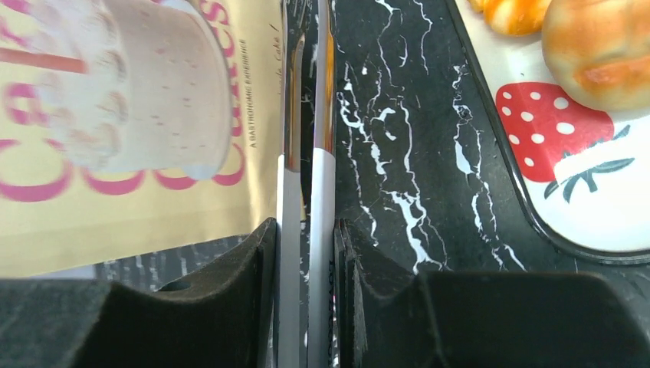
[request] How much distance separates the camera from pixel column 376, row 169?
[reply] That's 296 millimeters.
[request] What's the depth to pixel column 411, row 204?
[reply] That's 275 millimeters.
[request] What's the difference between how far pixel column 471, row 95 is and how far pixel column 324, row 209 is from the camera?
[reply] I'd say 121 millimeters.
